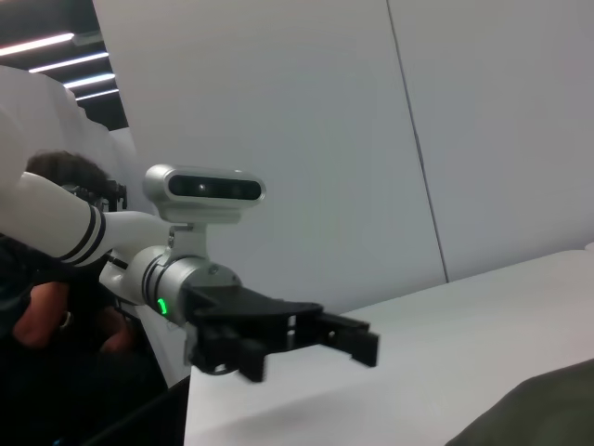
Operator: Relative to the camera, is the point at (577, 387) nearer than the point at (392, 269)?
Robot: yes
Operator: How far off is the point at (445, 210) from whoever took this picture, in centimetres?
Robot: approximately 87.7 centimeters
Operator: How far back from the lens is the point at (387, 305), in centimetres?
Robot: approximately 83.0 centimeters
Operator: How far back from the lens is the point at (216, 87), in centimetres?
Robot: approximately 81.6 centimeters
Operator: Quick one: depth of the point at (397, 374), in centimetres?
Robot: approximately 57.9 centimeters
Operator: From this vantage point, how far off is the point at (326, 178), in centimetres?
Robot: approximately 84.9 centimeters
Operator: Distance of the point at (392, 269) relative to the point at (326, 178), in centimetres?
Robot: approximately 17.6 centimeters
